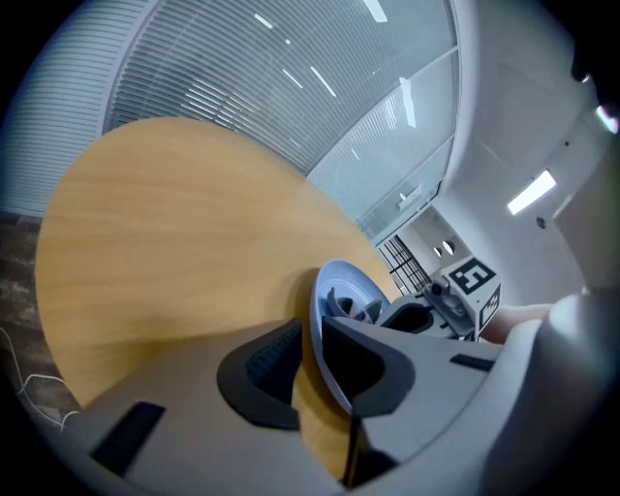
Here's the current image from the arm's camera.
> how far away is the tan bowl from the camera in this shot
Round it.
I don't see the tan bowl anywhere in the frame.
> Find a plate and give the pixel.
<346, 286>
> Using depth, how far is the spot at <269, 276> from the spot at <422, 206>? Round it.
3.9m
